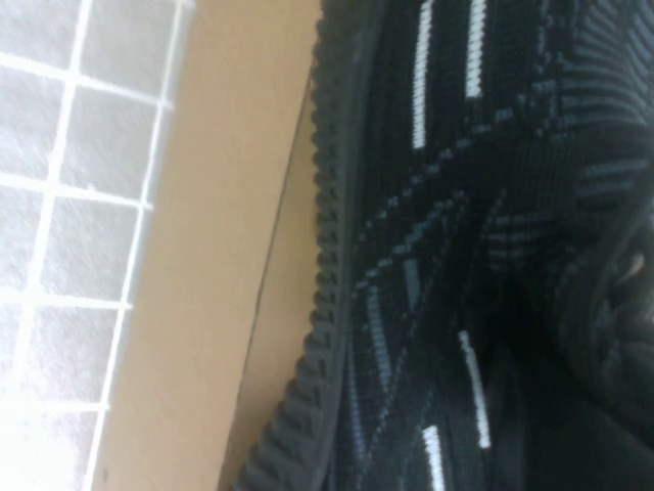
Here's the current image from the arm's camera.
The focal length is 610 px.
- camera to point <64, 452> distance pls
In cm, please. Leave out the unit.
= 28.2
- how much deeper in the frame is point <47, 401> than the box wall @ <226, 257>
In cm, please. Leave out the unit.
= 7.5
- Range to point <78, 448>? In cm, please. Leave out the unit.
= 28.5
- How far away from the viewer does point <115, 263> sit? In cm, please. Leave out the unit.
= 28.4
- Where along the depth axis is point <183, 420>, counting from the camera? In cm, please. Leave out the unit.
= 20.8
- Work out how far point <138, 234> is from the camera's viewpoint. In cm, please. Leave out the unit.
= 28.7
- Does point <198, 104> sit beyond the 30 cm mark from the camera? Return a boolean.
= false
